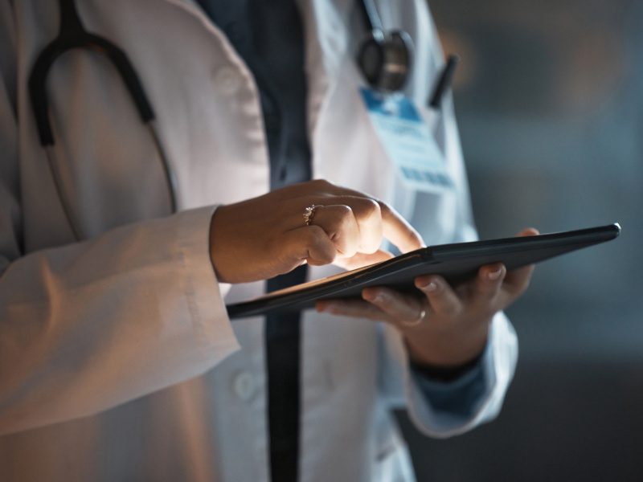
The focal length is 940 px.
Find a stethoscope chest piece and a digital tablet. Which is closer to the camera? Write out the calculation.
Stethoscope chest piece: at (386, 59), depth ≈ 76.5 cm
Digital tablet: at (426, 264), depth ≈ 52.6 cm
Depths: 52.6 < 76.5
Closer: digital tablet
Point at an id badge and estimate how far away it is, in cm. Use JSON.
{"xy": [407, 141], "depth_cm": 76.7}
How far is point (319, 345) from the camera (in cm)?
75.6
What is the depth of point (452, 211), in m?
0.836
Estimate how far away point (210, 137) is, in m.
0.710
